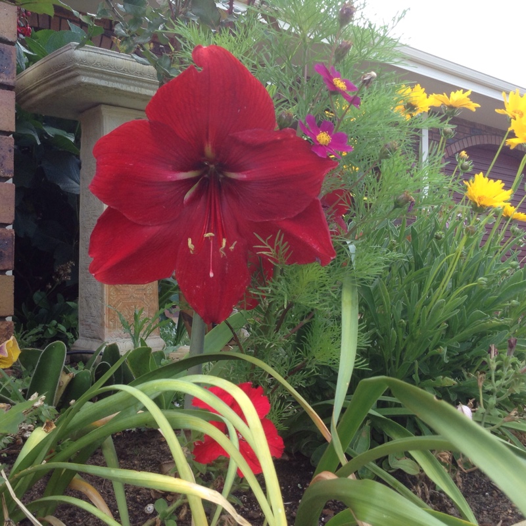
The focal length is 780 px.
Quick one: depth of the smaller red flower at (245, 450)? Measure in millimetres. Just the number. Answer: 532
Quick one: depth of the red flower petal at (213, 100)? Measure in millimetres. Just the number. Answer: 510
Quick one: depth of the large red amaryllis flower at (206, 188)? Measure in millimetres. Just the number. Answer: 554
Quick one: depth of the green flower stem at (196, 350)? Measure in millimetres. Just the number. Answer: 566
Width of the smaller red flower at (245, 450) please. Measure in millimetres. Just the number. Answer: 68
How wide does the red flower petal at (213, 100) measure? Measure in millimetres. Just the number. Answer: 82
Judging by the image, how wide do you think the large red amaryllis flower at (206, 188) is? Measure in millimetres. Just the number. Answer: 169
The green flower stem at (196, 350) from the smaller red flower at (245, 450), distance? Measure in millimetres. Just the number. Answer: 82
